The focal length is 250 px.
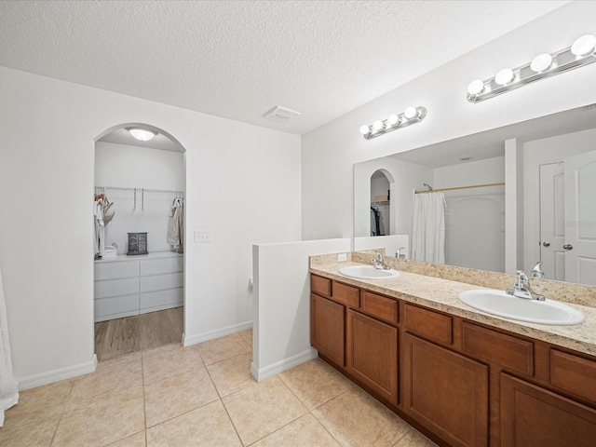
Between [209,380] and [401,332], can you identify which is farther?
[209,380]

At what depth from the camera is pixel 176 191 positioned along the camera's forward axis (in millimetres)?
4184

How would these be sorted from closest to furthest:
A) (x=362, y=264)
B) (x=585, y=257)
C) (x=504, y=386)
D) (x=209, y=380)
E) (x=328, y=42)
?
(x=504, y=386)
(x=585, y=257)
(x=328, y=42)
(x=209, y=380)
(x=362, y=264)

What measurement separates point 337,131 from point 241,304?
229cm

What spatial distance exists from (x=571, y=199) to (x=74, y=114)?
354 cm

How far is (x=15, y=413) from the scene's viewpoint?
5.53ft

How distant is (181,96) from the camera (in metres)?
2.35

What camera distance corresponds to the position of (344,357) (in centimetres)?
201

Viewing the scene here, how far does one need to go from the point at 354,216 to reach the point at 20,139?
2.87m

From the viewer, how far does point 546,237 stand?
1.47 metres

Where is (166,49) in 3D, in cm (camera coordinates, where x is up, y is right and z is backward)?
(118, -90, -172)

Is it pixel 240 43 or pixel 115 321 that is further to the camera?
pixel 115 321

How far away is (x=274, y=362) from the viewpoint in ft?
7.07

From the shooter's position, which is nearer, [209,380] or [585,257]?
[585,257]

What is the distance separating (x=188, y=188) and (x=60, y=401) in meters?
1.91

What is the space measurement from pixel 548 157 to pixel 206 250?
9.33 ft

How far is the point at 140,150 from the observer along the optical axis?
3.91 m

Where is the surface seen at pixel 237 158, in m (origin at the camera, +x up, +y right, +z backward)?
(0.76, -0.71, -2.94)

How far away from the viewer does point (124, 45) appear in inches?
65.7

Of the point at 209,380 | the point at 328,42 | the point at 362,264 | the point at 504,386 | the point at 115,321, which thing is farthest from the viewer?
the point at 115,321

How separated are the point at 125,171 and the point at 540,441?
4.84 m

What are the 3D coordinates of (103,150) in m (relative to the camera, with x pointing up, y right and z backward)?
(1.07, -2.84, -3.68)

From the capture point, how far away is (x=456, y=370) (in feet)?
4.25
